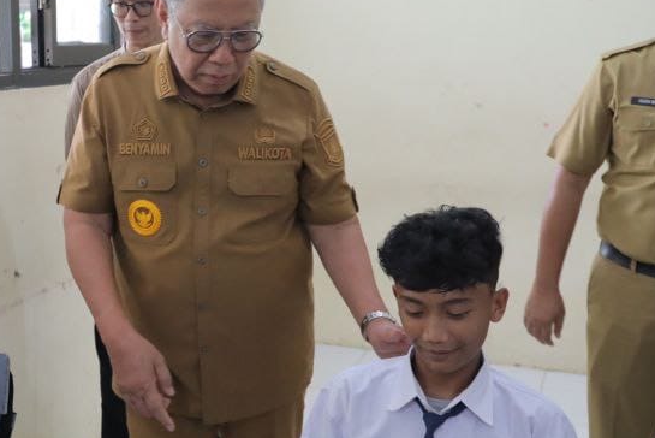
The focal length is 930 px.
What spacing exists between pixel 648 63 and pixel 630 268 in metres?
0.50

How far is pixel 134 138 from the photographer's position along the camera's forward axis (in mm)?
1763

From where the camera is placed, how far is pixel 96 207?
5.89ft

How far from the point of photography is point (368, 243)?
457cm

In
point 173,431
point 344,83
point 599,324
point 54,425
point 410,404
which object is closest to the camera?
point 410,404

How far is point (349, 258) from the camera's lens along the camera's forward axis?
1.89m

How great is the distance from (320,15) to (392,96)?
51 centimetres

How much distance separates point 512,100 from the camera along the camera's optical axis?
424cm

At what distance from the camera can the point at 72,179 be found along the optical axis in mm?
1794

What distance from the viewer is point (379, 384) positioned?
156 cm

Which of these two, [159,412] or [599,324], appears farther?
[599,324]

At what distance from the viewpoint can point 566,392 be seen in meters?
4.19

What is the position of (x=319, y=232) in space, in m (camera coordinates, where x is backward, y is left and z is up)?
(-1.92, 0.02, -0.03)

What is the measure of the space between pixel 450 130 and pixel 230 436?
268cm

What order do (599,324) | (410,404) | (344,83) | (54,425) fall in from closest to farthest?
(410,404) < (599,324) < (54,425) < (344,83)

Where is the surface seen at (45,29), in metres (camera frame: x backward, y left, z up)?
(-2.85, 0.89, 0.60)

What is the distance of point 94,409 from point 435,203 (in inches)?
72.9

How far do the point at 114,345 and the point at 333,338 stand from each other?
3.14 m

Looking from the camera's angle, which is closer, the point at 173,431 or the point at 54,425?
the point at 173,431

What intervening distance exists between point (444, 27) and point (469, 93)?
31 centimetres

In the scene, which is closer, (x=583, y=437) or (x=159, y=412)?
(x=159, y=412)

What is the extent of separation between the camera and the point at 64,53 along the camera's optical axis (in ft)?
9.73

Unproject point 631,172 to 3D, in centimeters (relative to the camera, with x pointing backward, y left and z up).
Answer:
(-243, -72, 12)
